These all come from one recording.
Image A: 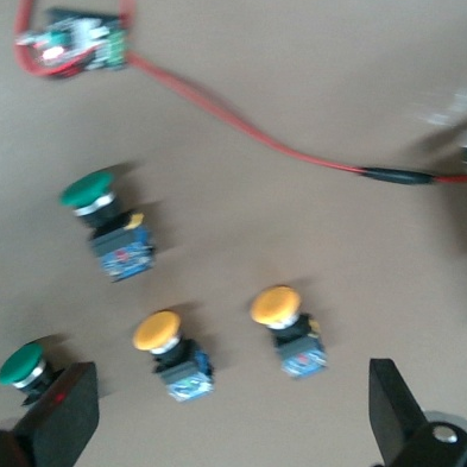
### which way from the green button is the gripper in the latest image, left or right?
Right.

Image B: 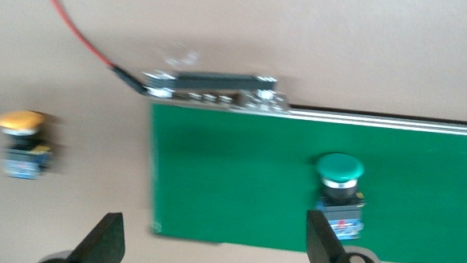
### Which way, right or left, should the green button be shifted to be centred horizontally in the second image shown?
Left.

